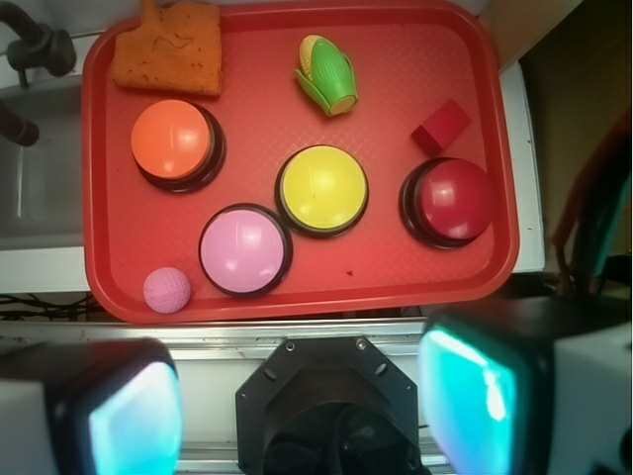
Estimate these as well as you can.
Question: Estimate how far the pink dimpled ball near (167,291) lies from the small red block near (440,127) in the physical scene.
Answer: approximately 11.4 inches

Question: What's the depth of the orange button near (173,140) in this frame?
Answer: approximately 10.8 inches

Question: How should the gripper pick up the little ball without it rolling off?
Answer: Grip both sides gently, then lift.

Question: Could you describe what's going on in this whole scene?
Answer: A red tray holds several round, dome-topped buttons in different colours, along with a toy corn cob, a small red block, a pink ball and an orange item that looks like cloth or foam. A grey sink with a dark tap is partly visible on the left. Dark gripper parts with a bluish glow show at the bottom of the view.

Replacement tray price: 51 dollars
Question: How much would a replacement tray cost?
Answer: A replacement tray would cost 51 dollars.

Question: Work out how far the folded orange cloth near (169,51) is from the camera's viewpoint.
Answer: approximately 11.3 inches

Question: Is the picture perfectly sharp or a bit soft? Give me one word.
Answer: Soft

